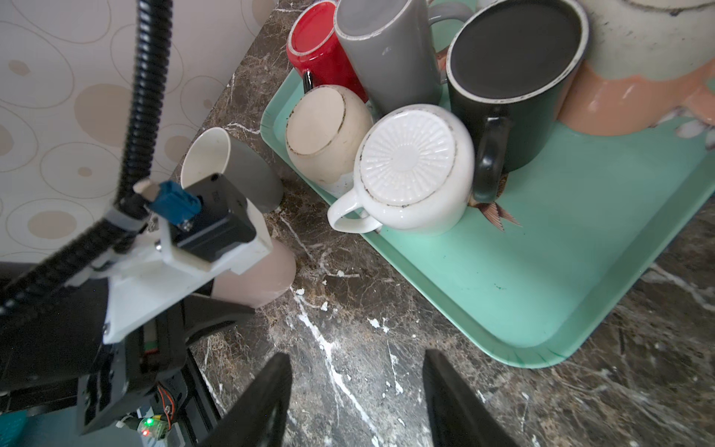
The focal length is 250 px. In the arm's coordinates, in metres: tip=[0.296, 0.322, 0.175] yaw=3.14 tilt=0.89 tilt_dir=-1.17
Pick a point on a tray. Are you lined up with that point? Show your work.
Tray: pixel (541, 270)
Where the gripper would land, going straight down: (430, 332)
Error right in the image ≈ 0.095 m
Error up in the image ≈ 0.046 m
Image right, in the arm's axes = (cos(yaw), sin(yaw)) = (cos(3.14), sin(3.14)) = (-1.000, 0.002)
Image up, in the arm's axes = (-sin(yaw), cos(yaw)) = (-0.002, -1.000)
Move = error right × image right + error up × image up = 0.095 × (-1.000, 0.002) + 0.046 × (-0.002, -1.000) = (-0.095, -0.046) m
Goal = tip + move = (0.296, 0.322) + (-0.095, -0.046) = (0.201, 0.276) m
Distance to move = √((-0.095)² + (-0.046)²) = 0.106 m
Lined up (within 0.02 m)? 0.106 ≥ 0.02, so no
